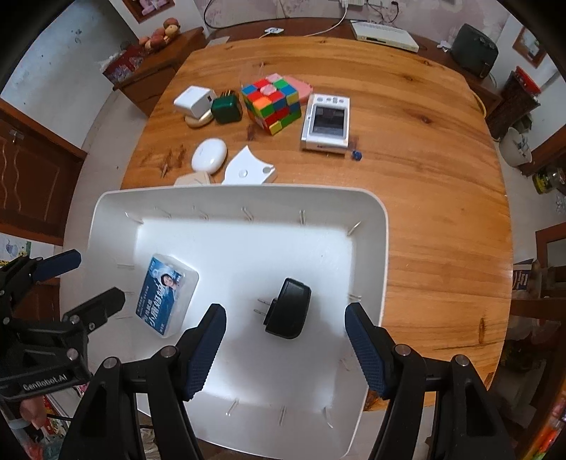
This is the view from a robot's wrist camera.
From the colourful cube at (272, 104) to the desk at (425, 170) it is 207 mm.
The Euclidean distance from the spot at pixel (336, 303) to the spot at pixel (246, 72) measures 397 mm.
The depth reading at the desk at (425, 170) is 230 mm.
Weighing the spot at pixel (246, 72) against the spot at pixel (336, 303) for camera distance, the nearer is the spot at pixel (336, 303).
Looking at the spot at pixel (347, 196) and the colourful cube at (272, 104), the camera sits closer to the spot at pixel (347, 196).
